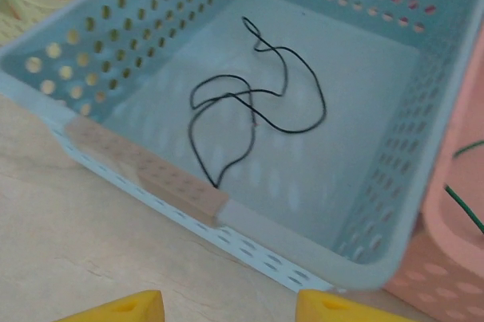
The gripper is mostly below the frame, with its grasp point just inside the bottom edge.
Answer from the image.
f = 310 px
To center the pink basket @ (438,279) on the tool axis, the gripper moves 9.6 cm to the right and 2.8 cm down.
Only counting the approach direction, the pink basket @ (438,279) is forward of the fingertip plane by 4.2 cm.
